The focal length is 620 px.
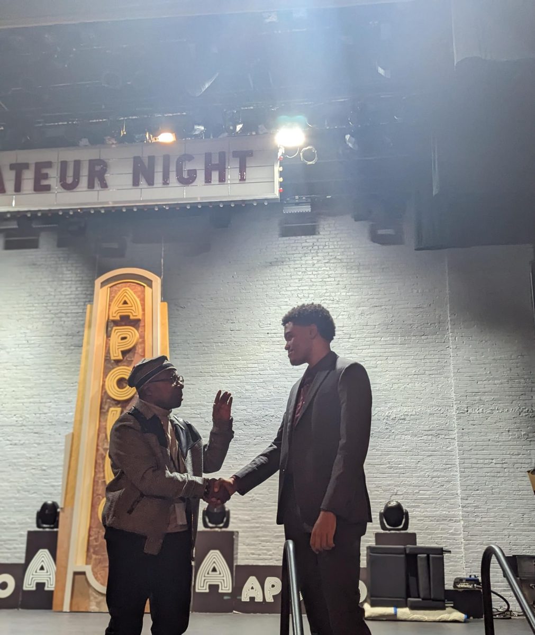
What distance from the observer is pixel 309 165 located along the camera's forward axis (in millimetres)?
8102

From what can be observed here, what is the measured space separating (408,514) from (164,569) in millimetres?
4856

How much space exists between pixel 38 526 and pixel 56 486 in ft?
1.88

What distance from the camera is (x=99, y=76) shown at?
662cm

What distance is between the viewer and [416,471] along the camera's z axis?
7.32 meters

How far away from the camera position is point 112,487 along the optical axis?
2865 mm

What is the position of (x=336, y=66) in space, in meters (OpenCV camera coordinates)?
(0.73, -2.65, 6.55)

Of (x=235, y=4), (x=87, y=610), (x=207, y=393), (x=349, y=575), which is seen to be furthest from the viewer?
(x=207, y=393)

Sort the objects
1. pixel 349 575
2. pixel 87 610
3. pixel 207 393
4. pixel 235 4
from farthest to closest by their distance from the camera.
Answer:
pixel 207 393 > pixel 87 610 > pixel 235 4 > pixel 349 575

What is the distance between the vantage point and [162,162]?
6.75 m

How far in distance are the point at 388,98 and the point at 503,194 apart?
2.10m

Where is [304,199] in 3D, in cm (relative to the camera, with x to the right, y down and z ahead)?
(49, -156, 825)

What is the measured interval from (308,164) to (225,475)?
13.4 ft

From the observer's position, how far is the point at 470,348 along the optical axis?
758 centimetres

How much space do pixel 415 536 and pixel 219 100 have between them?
523cm

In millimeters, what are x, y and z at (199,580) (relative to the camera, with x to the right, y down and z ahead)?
(-742, 2885, 6805)

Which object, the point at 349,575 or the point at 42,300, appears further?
the point at 42,300

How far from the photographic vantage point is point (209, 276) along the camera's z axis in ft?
27.1

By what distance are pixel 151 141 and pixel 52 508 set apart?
4.31m

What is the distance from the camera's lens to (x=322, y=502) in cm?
253

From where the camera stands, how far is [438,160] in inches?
211

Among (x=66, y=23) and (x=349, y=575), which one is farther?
(x=66, y=23)

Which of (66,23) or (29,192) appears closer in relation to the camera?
(66,23)
